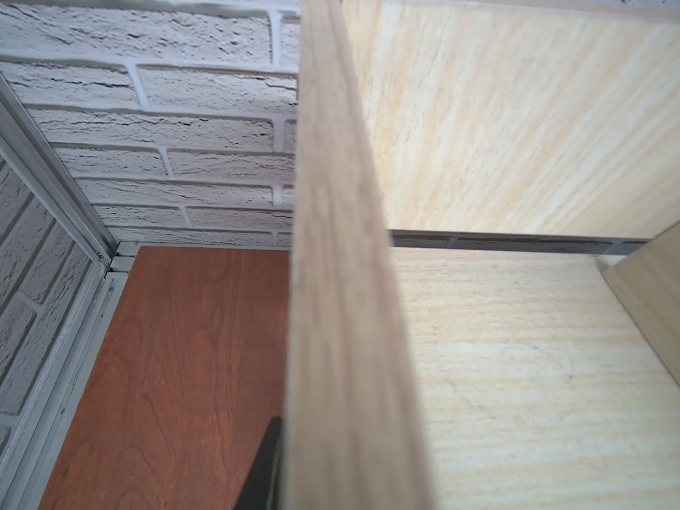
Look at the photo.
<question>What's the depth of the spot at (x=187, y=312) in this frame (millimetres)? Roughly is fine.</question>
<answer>388 millimeters</answer>
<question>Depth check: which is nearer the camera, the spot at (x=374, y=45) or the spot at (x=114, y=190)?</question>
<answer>the spot at (x=374, y=45)</answer>
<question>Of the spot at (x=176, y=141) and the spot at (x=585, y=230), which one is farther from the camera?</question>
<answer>the spot at (x=176, y=141)</answer>
